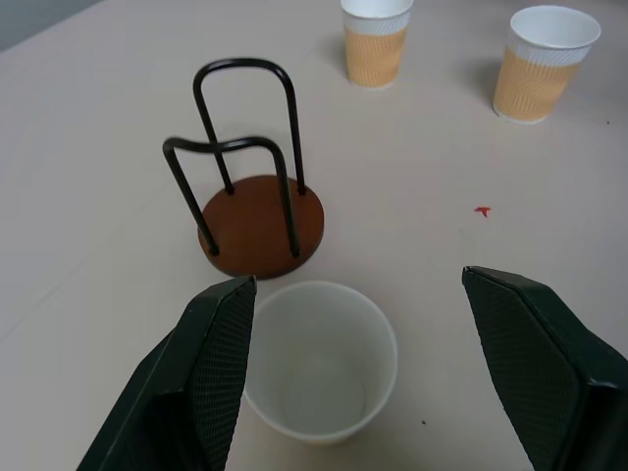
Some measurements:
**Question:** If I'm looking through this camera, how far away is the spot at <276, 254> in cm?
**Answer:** 29.2

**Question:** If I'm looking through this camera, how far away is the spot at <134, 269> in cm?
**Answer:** 30.7

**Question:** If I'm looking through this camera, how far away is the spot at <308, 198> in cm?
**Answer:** 32.5

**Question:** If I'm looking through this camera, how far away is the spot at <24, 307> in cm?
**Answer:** 29.4

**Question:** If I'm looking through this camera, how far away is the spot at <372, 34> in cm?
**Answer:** 36.6

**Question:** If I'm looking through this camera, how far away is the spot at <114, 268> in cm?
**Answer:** 30.8

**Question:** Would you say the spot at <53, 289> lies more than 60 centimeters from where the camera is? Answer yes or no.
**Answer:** No.

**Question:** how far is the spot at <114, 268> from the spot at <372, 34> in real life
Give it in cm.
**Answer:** 31.2

